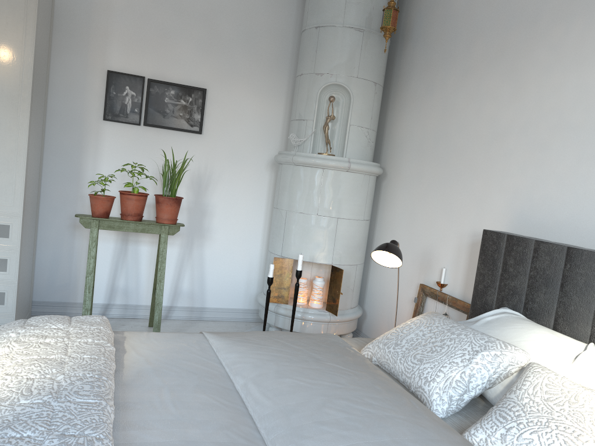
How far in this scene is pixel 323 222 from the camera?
3.41 meters

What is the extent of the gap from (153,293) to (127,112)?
1.28m

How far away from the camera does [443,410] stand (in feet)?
4.93

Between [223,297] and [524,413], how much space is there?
2982 millimetres

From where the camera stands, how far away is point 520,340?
1.83 meters

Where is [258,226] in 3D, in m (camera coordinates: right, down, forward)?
(-0.31, -0.04, 4.06)

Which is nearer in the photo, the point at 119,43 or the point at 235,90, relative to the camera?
the point at 119,43

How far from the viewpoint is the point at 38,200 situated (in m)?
3.37

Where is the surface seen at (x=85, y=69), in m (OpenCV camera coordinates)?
(-1.45, -1.11, 3.52)

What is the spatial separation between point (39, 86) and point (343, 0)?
194 cm

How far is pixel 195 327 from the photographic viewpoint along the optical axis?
3.78 metres

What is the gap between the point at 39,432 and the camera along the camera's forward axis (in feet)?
3.37

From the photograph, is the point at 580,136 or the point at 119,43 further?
the point at 119,43

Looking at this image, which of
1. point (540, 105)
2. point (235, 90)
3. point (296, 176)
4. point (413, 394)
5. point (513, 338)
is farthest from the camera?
point (235, 90)

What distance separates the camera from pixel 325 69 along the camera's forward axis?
11.1ft

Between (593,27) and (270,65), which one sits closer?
(593,27)

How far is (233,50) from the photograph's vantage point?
3812 mm

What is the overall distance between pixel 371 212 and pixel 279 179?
0.79 m

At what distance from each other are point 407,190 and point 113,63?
220cm

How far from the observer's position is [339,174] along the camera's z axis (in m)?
3.38

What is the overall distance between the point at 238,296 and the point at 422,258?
61.5 inches

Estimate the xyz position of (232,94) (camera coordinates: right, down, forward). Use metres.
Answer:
(-0.48, -1.03, 3.86)

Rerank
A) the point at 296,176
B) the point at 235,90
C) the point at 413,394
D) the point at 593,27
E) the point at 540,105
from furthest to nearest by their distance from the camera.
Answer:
the point at 235,90, the point at 296,176, the point at 540,105, the point at 593,27, the point at 413,394
